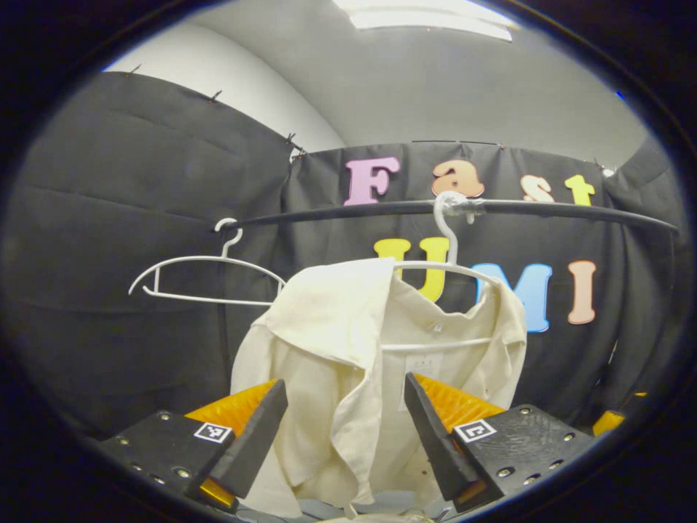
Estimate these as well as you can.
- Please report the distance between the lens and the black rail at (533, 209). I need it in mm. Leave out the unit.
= 211
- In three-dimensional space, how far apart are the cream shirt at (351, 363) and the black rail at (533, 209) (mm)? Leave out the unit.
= 279
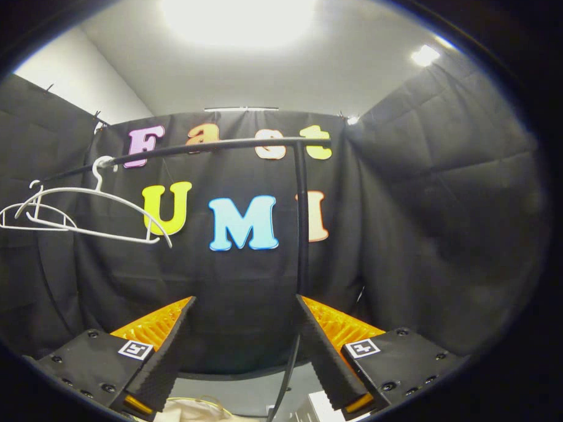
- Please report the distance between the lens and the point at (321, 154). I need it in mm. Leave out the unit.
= 1069
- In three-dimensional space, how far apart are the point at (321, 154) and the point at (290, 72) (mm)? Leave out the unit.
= 1858
